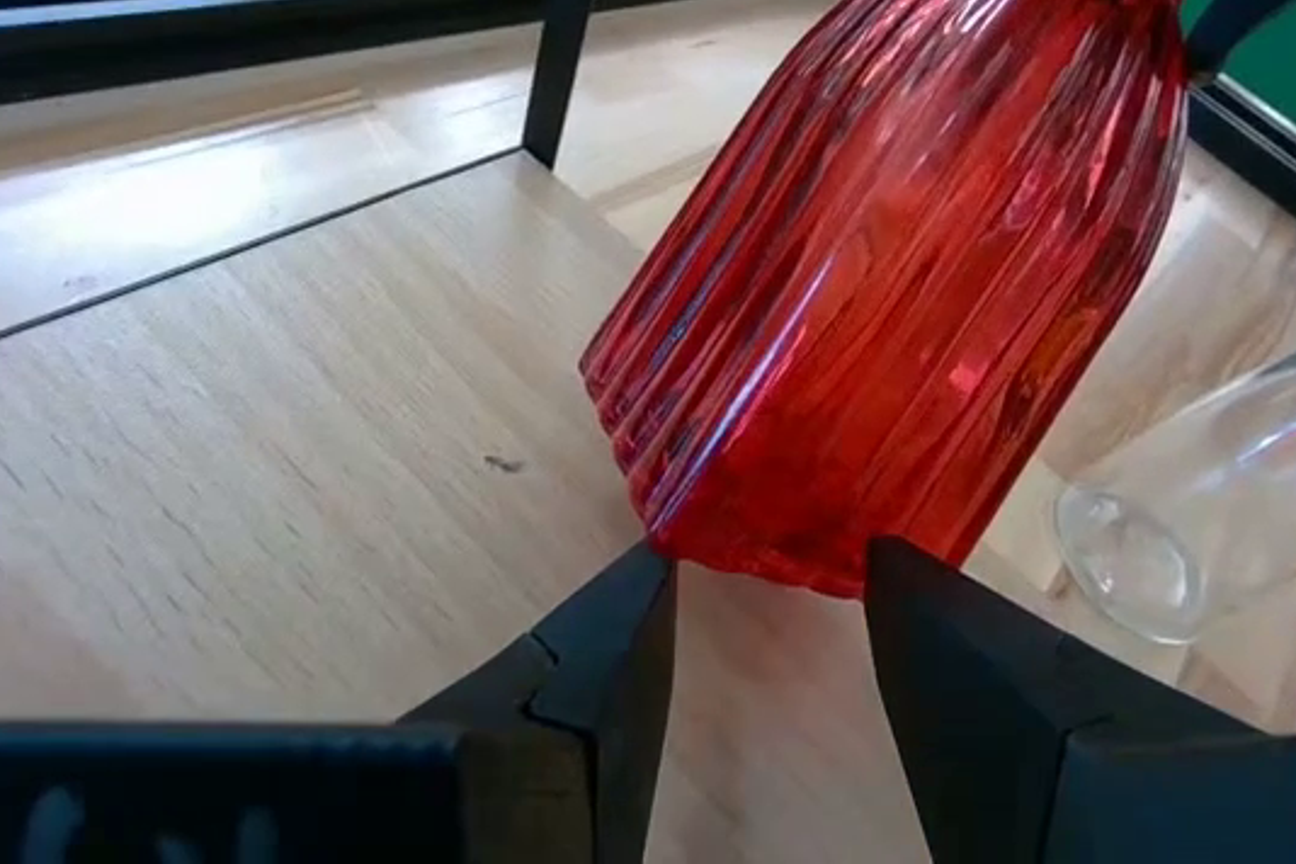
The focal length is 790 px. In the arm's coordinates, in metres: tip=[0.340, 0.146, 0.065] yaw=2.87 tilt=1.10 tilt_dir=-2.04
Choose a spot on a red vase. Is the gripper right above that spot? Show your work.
Red vase: pixel (838, 355)
Spot straight below the gripper: (783, 571)
Gap right in the image ≈ -0.004 m
Gap up in the image ≈ 0.014 m
Image right, in the arm's axes = (cos(yaw), sin(yaw)) = (cos(2.87), sin(2.87)) = (-0.963, 0.268)
Image up, in the arm's axes = (-sin(yaw), cos(yaw)) = (-0.268, -0.963)
Move = gap right × image right + gap up × image up = -0.004 × (-0.963, 0.268) + 0.014 × (-0.268, -0.963) = (0.000, -0.015) m
Goal = tip + move = (0.340, 0.146) + (0.000, -0.015) = (0.340, 0.131) m
Length of the move = √(0.000² + (-0.015)²) = 0.015 m
Lined up (within 0.02 m)? 0.015 < 0.02, so yes
